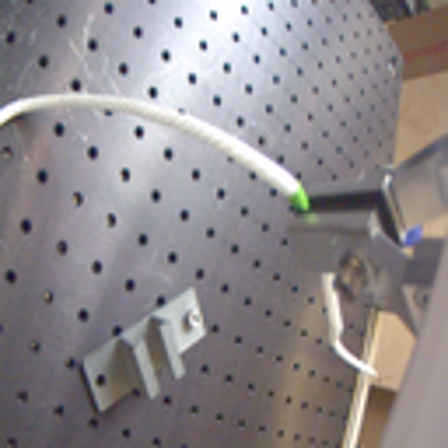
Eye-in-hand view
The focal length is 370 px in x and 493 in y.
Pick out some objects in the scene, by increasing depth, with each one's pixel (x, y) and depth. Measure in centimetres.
- metal bracket: [159, 341]; 23.2 cm
- cardboard box: [421, 40]; 94.9 cm

